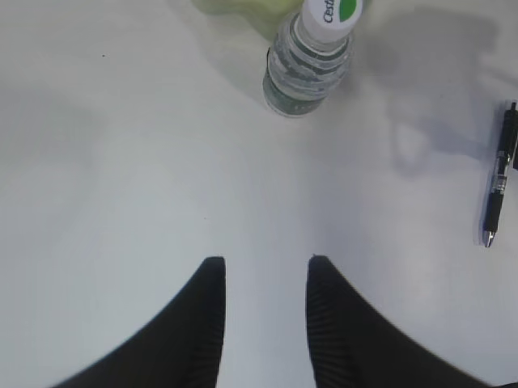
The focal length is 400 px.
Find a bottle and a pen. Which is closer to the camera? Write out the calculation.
Bottle: at (308, 61), depth ~ 26.3 cm
Pen: at (510, 129), depth ~ 39.9 cm
Comparison: 26.3 < 39.9
Closer to the camera: bottle
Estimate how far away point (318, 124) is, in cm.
39.8
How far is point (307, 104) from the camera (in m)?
0.33
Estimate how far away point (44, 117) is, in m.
0.39
